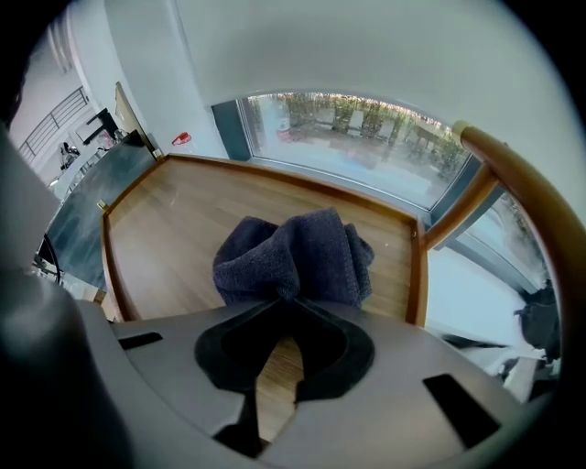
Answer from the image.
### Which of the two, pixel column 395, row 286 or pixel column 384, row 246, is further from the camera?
pixel column 384, row 246

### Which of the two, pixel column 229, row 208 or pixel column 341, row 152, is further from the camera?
pixel column 341, row 152

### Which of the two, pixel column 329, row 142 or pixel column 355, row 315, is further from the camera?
pixel column 329, row 142

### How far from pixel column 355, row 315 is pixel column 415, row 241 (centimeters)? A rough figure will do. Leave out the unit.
12

